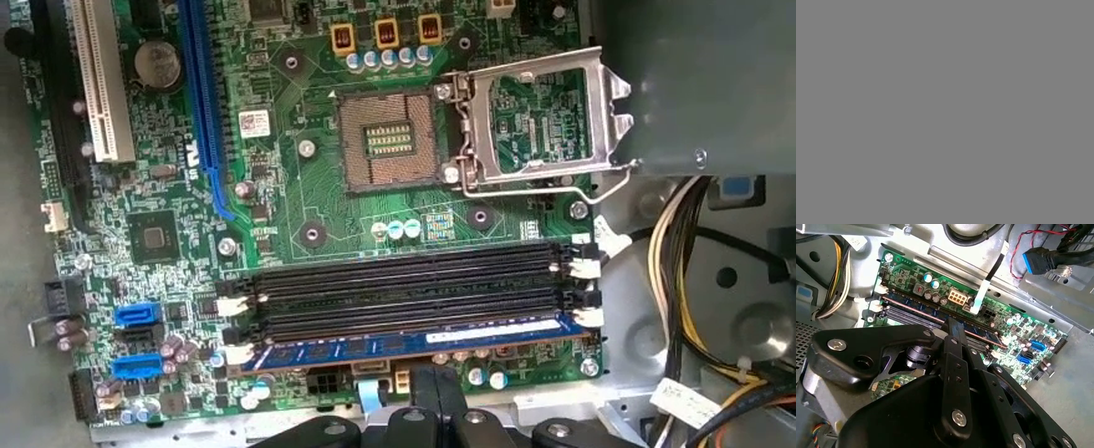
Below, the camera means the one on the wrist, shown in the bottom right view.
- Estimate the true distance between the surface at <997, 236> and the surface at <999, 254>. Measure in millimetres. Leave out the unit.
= 18
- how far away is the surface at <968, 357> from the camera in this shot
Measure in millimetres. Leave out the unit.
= 117
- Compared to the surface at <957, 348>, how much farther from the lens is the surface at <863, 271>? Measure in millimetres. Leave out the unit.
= 83
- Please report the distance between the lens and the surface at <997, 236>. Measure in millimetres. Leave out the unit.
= 191
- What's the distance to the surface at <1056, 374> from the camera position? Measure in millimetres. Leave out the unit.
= 242
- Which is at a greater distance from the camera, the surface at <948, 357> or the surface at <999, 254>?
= surface at <999, 254>
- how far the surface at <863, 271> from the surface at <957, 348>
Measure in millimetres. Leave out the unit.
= 149
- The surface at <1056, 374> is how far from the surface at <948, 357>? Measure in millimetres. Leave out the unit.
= 210
